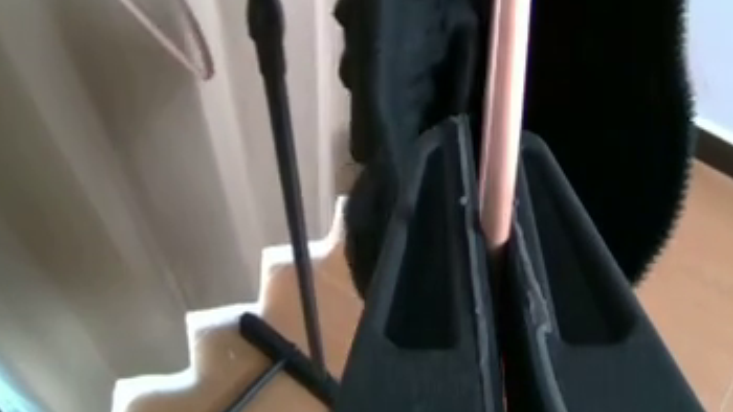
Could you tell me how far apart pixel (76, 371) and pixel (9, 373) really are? 150 millimeters
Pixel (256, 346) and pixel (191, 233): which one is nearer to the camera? pixel (191, 233)
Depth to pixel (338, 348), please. 1285 millimeters
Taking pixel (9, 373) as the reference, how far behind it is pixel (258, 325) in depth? 406 millimeters
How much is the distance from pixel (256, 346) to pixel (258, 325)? 38 millimeters
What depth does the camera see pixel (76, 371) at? 1036 millimeters
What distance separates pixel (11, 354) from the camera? 875 millimeters
